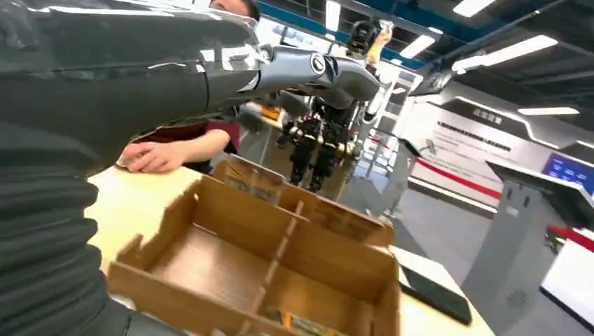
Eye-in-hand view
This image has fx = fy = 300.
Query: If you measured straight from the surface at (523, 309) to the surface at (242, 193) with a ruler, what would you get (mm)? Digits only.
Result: 1418
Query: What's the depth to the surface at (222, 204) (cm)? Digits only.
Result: 28.0
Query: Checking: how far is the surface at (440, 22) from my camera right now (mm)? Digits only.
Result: 3319
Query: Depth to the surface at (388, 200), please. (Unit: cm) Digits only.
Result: 317.4
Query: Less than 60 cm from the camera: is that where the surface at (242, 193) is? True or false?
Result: true
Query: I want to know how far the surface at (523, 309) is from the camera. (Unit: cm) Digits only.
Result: 118.8
